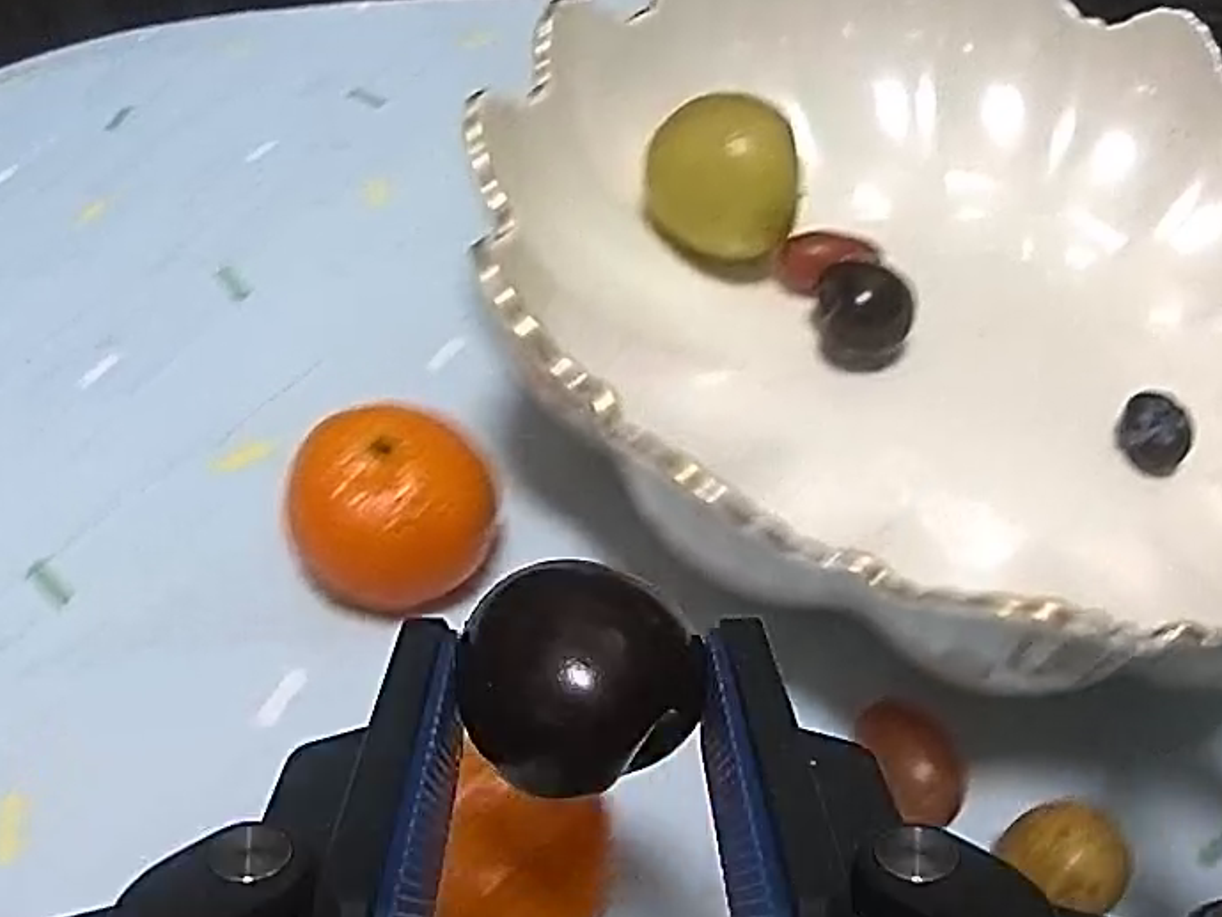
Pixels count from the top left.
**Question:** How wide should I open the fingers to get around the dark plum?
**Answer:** 1 inch.

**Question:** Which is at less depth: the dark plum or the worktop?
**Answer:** The dark plum.

